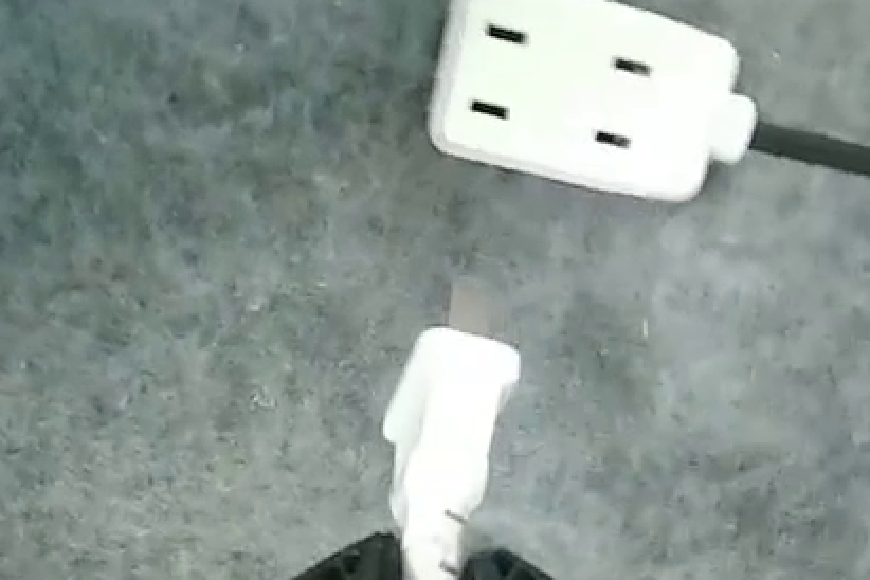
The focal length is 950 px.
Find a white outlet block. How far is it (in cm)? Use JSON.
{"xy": [585, 81], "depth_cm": 16.0}
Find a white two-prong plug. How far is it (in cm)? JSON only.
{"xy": [454, 420], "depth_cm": 14.1}
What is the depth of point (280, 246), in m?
0.190
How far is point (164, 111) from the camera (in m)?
0.179
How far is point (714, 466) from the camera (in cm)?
21.2
